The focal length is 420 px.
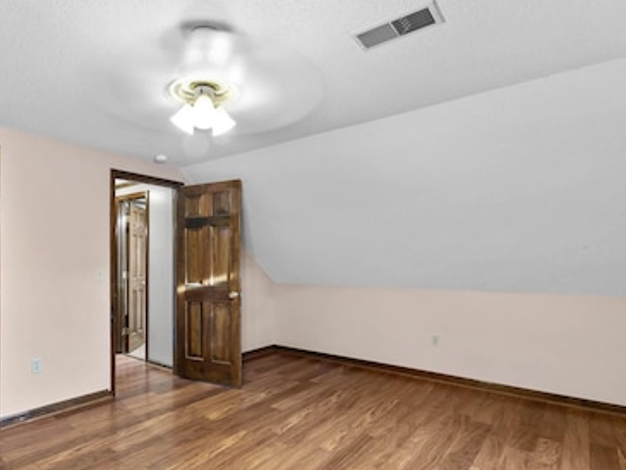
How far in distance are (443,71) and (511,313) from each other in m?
2.82

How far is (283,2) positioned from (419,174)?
1.98 metres

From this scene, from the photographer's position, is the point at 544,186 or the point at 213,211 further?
the point at 213,211

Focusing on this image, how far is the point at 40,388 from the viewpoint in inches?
117

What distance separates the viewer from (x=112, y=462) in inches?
93.3

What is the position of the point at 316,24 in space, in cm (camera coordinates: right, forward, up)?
(-2, 195, 88)

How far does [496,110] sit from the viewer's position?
2.90 meters

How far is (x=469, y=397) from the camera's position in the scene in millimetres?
4259

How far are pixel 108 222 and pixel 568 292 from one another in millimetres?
4129

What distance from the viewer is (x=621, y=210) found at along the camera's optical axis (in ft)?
11.0

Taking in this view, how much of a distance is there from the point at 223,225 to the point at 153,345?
1.92m

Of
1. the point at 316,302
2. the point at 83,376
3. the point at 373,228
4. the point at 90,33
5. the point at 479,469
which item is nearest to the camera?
the point at 90,33

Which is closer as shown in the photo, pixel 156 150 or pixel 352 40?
pixel 352 40

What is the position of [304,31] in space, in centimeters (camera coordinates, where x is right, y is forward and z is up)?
(-7, 199, 88)

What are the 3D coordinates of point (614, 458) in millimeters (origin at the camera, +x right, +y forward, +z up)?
(1911, 3081, -1489)

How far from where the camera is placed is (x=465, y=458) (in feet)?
9.46

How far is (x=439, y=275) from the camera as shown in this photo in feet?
14.8

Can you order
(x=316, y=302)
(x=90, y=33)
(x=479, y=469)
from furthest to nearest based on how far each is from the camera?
(x=316, y=302) > (x=479, y=469) > (x=90, y=33)

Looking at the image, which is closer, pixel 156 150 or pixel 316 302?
pixel 156 150

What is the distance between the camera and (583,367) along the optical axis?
415 cm

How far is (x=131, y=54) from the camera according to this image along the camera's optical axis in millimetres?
2022

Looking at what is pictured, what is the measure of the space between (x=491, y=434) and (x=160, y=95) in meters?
3.32

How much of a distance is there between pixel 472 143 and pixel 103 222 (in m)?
2.97
